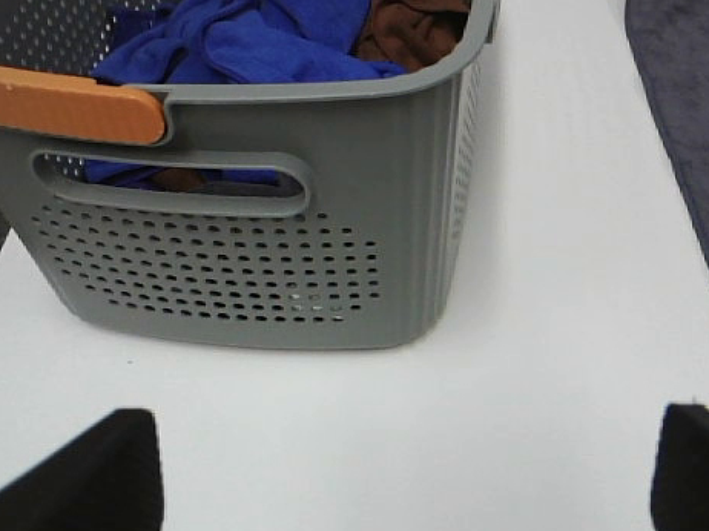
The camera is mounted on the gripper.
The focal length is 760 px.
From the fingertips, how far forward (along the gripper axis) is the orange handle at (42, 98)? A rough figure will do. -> 0.19 meters.
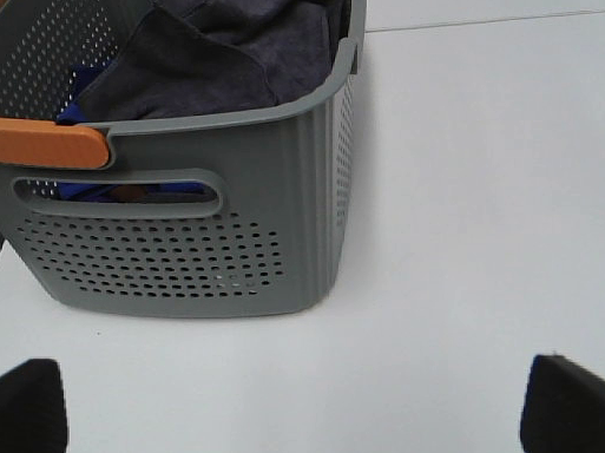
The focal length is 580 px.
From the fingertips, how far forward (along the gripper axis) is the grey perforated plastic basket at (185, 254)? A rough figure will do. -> 0.24 meters.
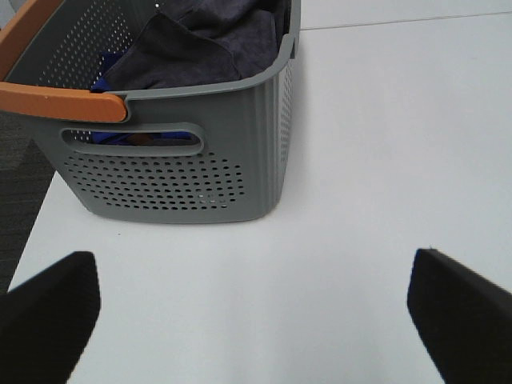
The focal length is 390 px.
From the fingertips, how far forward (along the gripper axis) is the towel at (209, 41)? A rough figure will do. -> 0.39 meters.
